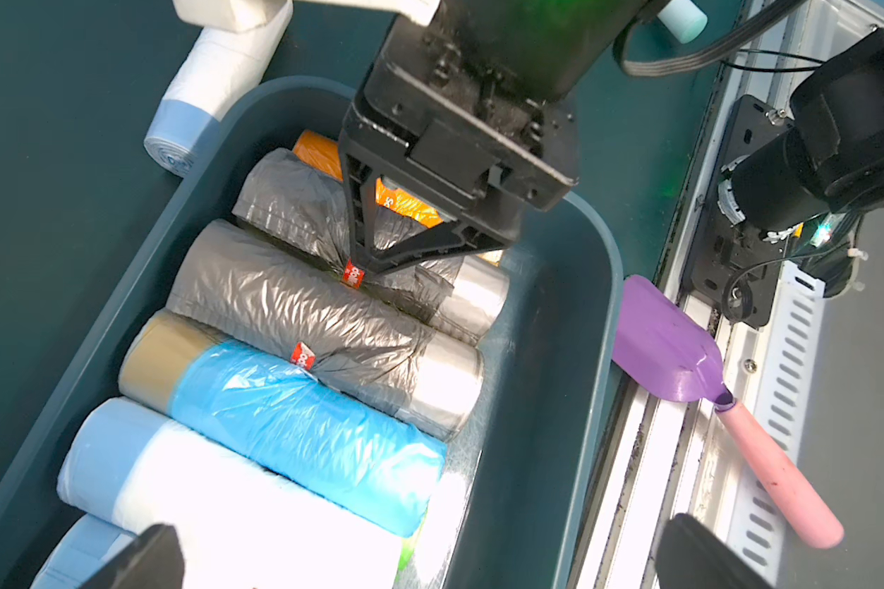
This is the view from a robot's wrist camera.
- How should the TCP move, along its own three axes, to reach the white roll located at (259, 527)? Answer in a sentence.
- Move the gripper 0.066 meters to the left, 0.099 meters down and 0.070 meters forward.
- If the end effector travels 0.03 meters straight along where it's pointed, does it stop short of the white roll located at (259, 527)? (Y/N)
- Y
